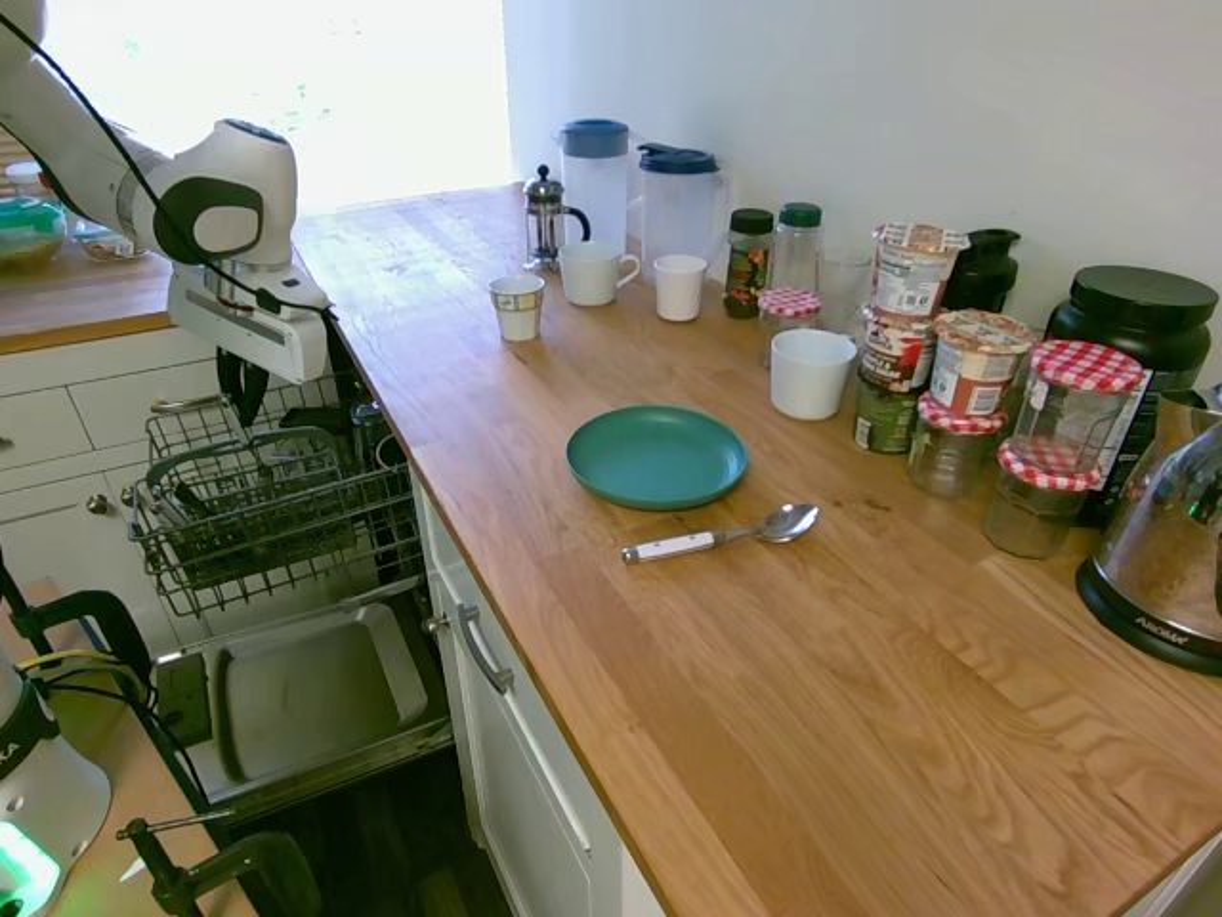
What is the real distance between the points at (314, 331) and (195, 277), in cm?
15.0
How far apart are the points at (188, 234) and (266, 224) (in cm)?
9.8
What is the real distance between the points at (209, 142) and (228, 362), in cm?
25.8
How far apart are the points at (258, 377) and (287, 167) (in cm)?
24.8
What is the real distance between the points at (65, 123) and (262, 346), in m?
0.26
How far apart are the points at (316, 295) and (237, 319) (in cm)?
9.7
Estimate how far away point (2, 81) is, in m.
0.53
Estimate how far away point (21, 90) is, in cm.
61.6
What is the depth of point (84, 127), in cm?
68.3
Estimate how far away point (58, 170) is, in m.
0.69
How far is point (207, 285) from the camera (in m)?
0.80
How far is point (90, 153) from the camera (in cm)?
68.7
